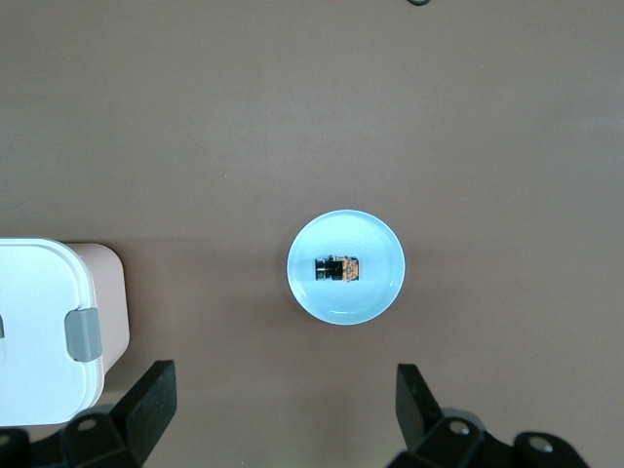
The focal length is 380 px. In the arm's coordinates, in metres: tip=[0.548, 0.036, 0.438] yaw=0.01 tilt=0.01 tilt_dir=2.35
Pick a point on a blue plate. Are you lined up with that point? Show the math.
Blue plate: pixel (349, 233)
Going straight down, the gripper lands at: (307, 243)
Gap right in the image ≈ 0.067 m
Gap up in the image ≈ 0.015 m
Image right, in the arm's axes = (cos(yaw), sin(yaw)) = (cos(0.01), sin(0.01)) = (1.000, 0.010)
Image up, in the arm's axes = (-sin(yaw), cos(yaw)) = (-0.010, 1.000)
Move = gap right × image right + gap up × image up = 0.067 × (1.000, 0.010) + 0.015 × (-0.010, 1.000) = (0.067, 0.016) m
Target = tip + move = (0.548, 0.036) + (0.067, 0.016) = (0.615, 0.052) m
Distance to move = √(0.067² + 0.016²) = 0.069 m
Lined up (within 0.02 m)? 0.069 ≥ 0.02, so no
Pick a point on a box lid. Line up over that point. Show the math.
Box lid: pixel (51, 341)
Going straight down, the gripper lands at: (307, 243)
Gap right in the image ≈ -0.318 m
Gap up in the image ≈ -0.102 m
Image right, in the arm's axes = (cos(yaw), sin(yaw)) = (cos(0.01), sin(0.01)) = (1.000, 0.010)
Image up, in the arm's axes = (-sin(yaw), cos(yaw)) = (-0.010, 1.000)
Move = gap right × image right + gap up × image up = -0.318 × (1.000, 0.010) + (-0.102) × (-0.010, 1.000) = (-0.317, -0.105) m
Target = tip + move = (0.548, 0.036) + (-0.317, -0.105) = (0.231, -0.069) m
Distance to move = √((-0.317)² + (-0.105)²) = 0.334 m
Lined up before moving (within 0.02 m)? 0.334 ≥ 0.02, so no
